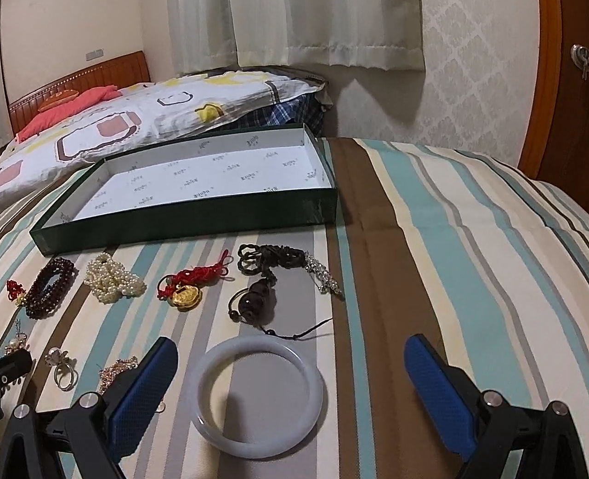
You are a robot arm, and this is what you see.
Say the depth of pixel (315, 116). 39.1 in
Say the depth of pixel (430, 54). 24.4 in
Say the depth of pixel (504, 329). 5.7 in
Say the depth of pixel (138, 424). 2.5 in
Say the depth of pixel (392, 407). 4.6 in
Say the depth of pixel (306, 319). 6.5 in
